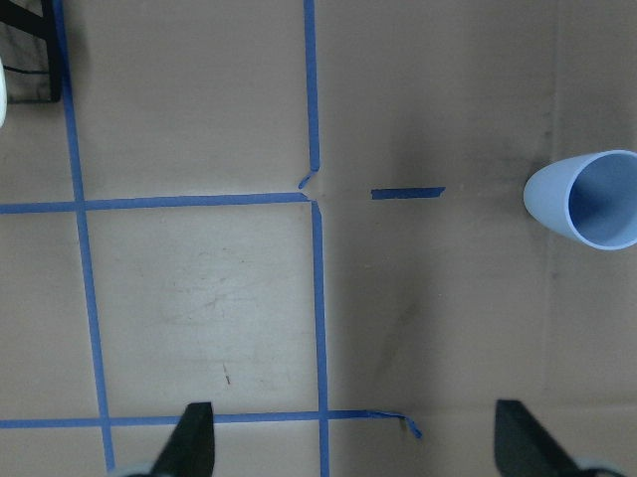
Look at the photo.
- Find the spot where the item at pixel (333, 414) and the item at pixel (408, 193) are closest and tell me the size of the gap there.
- Approximately 23.0 centimetres.
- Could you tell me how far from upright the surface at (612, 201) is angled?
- Approximately 4°.
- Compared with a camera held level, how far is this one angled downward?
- Approximately 81°.
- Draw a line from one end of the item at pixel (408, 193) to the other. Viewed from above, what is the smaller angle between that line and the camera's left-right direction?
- Approximately 2°.
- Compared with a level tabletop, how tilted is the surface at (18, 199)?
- Approximately 0°.
